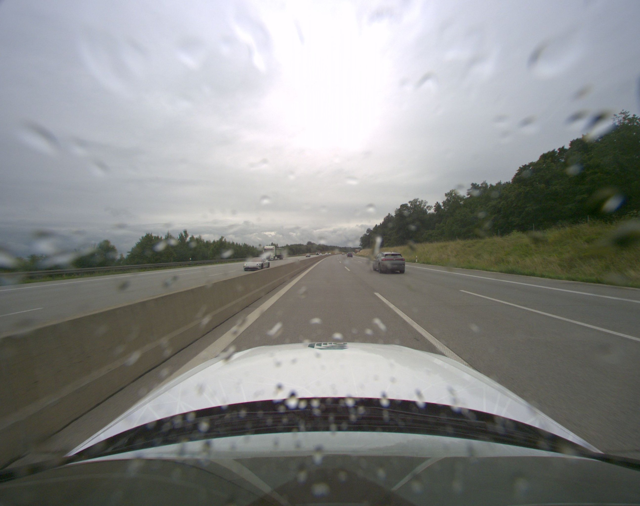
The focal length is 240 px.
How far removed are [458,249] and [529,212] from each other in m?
9.75

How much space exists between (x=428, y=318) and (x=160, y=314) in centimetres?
511

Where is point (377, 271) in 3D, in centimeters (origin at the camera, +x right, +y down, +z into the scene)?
(422, 158, 1918)

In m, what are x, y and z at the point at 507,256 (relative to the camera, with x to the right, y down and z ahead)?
(17.45, 0.42, 22.81)

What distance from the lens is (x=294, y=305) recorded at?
7.02 m

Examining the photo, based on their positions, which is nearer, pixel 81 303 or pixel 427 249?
pixel 81 303

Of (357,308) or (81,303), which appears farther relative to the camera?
(81,303)

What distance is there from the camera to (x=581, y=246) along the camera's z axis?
56.9 ft

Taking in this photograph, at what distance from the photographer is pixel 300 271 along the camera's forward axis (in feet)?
64.9

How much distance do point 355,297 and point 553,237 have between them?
22319 mm

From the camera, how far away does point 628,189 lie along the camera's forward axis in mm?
29224

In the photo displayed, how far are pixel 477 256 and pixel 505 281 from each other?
18.1 meters

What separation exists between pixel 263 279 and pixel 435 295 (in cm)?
629

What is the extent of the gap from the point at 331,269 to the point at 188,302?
1782cm

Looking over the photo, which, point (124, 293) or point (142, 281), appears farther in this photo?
point (142, 281)

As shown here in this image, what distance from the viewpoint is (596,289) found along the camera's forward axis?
941cm

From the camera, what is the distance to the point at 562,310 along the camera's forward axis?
19.8 feet

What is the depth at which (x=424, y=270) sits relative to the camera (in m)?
19.8

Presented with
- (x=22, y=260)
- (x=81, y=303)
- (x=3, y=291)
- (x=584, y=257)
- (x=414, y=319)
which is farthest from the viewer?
(x=22, y=260)

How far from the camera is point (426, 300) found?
24.8 feet

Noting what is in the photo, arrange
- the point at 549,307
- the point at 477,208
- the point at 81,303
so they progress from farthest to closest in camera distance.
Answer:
1. the point at 477,208
2. the point at 81,303
3. the point at 549,307

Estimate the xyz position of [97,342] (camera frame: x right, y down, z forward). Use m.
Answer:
(-2.47, 0.97, 2.60)

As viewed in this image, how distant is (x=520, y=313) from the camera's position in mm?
5842
